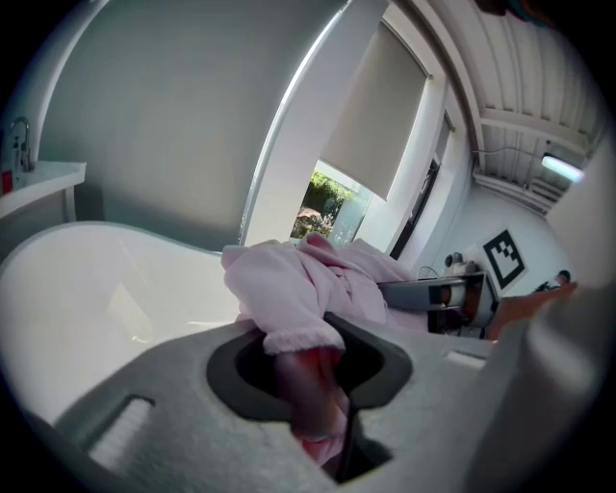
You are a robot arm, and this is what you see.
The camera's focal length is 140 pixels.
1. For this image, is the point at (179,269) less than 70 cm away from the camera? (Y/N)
Y.
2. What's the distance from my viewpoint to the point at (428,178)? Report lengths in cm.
144.5
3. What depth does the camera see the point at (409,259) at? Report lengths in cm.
162.9
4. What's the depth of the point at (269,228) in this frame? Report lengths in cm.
64.0
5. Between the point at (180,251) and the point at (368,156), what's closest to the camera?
point at (180,251)
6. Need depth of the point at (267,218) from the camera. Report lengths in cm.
61.5
